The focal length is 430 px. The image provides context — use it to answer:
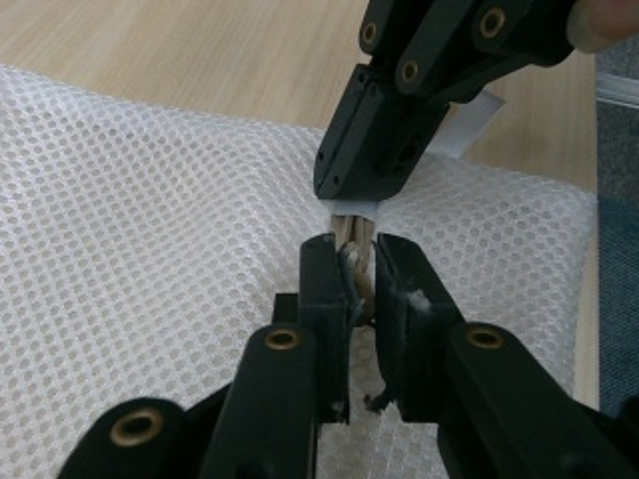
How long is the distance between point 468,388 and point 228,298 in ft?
0.252

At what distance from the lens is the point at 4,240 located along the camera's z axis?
0.424 ft

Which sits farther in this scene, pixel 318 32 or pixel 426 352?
pixel 318 32

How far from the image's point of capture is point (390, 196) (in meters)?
0.126

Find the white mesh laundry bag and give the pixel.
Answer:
(100, 228)

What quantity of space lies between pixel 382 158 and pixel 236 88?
79 mm

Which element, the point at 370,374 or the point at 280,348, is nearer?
the point at 280,348

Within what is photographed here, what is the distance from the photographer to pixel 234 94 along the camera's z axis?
0.536ft

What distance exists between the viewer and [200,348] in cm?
11.6

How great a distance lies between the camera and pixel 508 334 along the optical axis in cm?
6.8

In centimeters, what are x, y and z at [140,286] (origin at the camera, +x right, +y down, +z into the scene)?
(-5.2, 1.4, 12.5)

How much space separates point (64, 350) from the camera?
116 millimetres

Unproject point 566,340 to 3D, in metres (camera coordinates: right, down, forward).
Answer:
(0.065, 0.027, 0.114)

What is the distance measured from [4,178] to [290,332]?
0.403ft

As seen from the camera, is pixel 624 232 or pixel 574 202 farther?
pixel 624 232

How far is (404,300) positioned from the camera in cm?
7.5

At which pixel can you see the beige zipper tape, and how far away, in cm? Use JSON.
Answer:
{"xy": [354, 224], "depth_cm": 12.0}

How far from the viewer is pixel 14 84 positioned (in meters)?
0.153

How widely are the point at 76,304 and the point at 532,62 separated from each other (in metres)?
0.128
